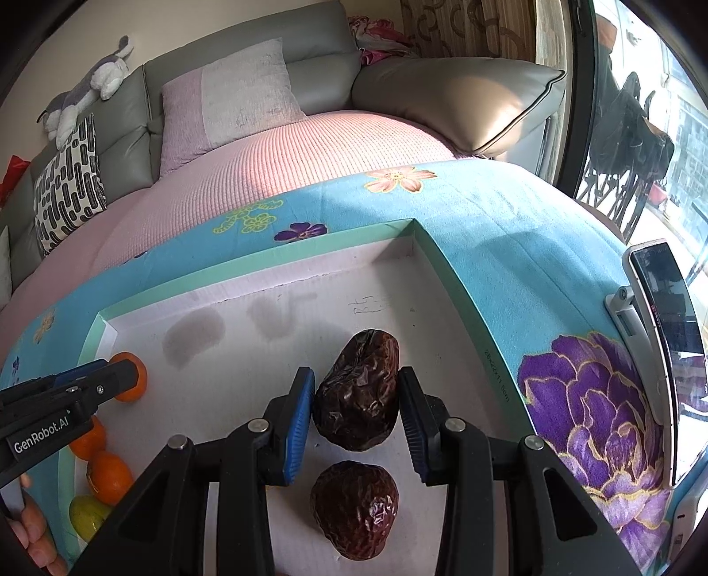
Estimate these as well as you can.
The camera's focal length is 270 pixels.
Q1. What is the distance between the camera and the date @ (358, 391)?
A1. 101 mm

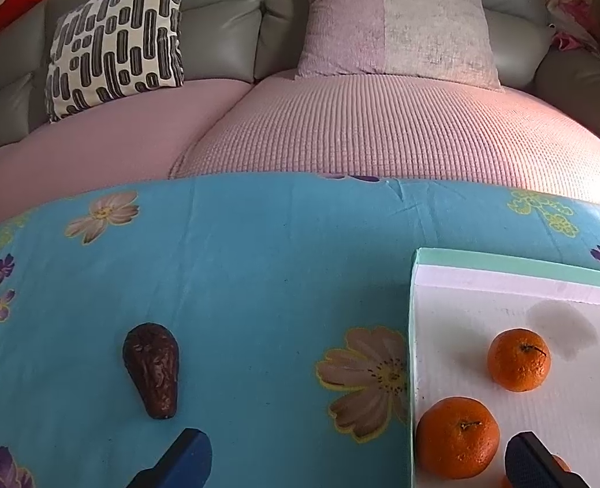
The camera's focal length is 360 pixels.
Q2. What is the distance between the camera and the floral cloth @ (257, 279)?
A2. 243 mm

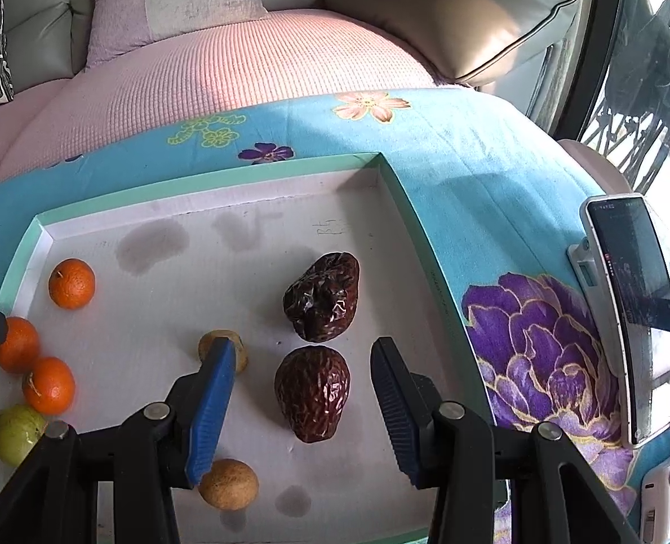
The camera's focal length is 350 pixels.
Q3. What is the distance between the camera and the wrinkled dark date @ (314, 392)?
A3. 140 mm

